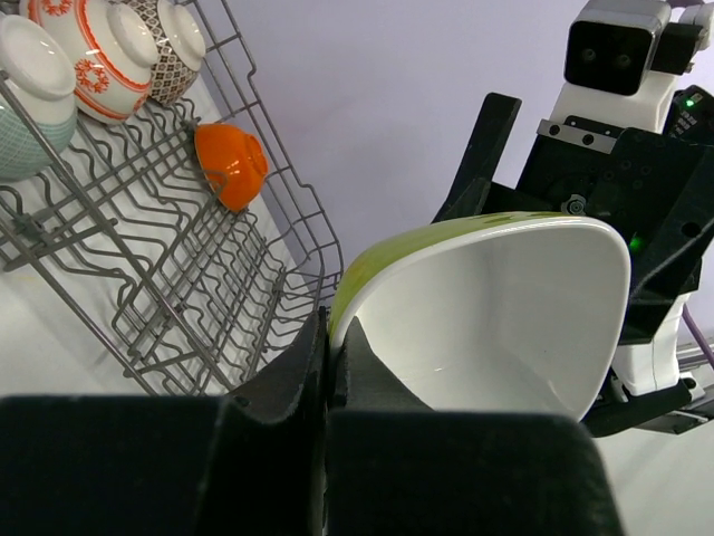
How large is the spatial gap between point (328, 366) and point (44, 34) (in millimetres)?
309

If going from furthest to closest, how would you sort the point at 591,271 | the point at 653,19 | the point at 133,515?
1. the point at 653,19
2. the point at 591,271
3. the point at 133,515

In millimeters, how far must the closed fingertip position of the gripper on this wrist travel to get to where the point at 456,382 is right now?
66

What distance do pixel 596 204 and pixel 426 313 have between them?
13.5 centimetres

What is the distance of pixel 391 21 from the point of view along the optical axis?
2.018ft

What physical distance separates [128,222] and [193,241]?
9.1 centimetres

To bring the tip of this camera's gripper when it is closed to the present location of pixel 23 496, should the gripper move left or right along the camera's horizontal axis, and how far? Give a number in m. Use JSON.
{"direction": "left", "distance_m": 0.017}

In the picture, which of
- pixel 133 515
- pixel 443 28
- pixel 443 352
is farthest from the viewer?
pixel 443 28

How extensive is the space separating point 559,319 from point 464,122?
0.574m

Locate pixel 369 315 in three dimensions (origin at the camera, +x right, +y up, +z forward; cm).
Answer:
(0.5, -1.6, 16.1)

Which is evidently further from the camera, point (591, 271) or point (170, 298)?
point (170, 298)

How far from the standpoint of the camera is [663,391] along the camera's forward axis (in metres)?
0.473

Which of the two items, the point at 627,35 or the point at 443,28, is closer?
the point at 627,35

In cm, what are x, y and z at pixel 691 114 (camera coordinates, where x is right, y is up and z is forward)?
(20.8, 9.7, 26.8)

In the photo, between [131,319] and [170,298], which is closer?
[131,319]

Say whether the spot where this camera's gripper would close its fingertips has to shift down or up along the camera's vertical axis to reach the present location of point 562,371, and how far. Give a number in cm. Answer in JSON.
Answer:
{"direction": "down", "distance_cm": 2.2}

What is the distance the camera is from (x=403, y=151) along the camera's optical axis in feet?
2.308

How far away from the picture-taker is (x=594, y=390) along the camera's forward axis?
16.6 cm

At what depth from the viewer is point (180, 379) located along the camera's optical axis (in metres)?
0.396

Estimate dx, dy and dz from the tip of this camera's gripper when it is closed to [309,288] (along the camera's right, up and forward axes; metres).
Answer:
(-0.073, -0.013, 0.605)

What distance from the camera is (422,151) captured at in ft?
2.305

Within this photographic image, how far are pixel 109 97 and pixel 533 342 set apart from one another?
1.244 feet

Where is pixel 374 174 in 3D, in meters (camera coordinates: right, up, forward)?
(0.031, 0.159, 0.724)

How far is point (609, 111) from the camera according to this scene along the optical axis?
24.3 centimetres

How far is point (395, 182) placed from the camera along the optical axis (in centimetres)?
73.0

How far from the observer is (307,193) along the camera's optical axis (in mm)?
709

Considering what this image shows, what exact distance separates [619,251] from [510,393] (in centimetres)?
7.2
